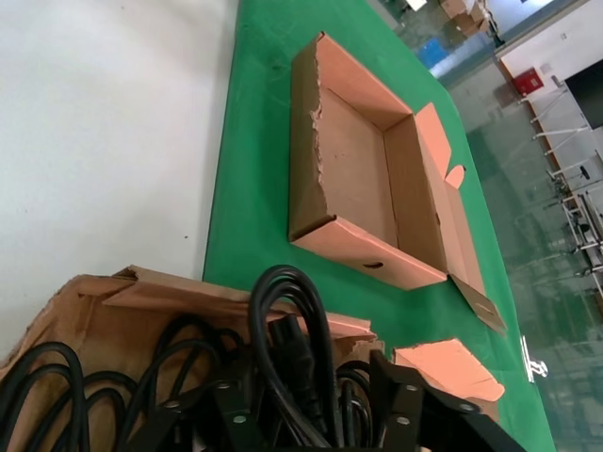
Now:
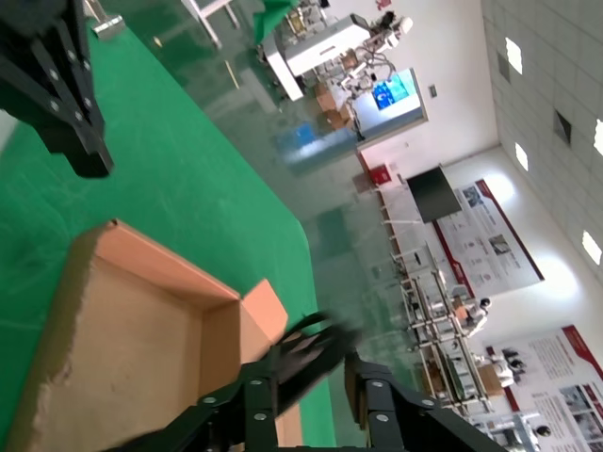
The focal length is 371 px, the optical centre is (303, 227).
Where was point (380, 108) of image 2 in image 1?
[522, 1]
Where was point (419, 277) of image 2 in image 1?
[588, 192]
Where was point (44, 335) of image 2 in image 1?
[295, 104]
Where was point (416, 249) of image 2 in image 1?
[582, 161]
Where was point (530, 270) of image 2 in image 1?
out of view
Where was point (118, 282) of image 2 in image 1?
[324, 92]
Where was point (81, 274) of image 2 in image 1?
[309, 65]
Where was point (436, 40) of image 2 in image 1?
out of view
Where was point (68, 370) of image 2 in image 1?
[320, 109]
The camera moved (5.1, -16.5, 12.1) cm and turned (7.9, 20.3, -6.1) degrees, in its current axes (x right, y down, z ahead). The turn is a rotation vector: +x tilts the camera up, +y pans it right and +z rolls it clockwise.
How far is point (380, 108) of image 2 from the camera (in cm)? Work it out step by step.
Same point in image 1: (522, 1)
Lens distortion: small
With the camera's turn undone = (522, 1) rotated by (-7.9, -20.3, 6.1) degrees = (378, 103)
Disparity in y = 103 - 108 = -5 px, too small to triangulate
Estimated depth ≈ 595.9 cm
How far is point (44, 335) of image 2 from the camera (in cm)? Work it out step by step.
Same point in image 1: (295, 104)
Lens distortion: small
With the camera's turn undone = (295, 104) rotated by (-7.9, -20.3, 6.1) degrees = (171, 145)
Disparity in y = 145 - 335 = -190 px
Pixels from centre = 145 - 227 = -82 px
Depth = (focal length × move down - pixels from centre × move ahead) / disparity = (371 × (-16.5) - (-82) × 12.1) / (-190) = (-6121.5 - (-992.2)) / (-190) = -5129.3 / (-190) = 27.0 cm
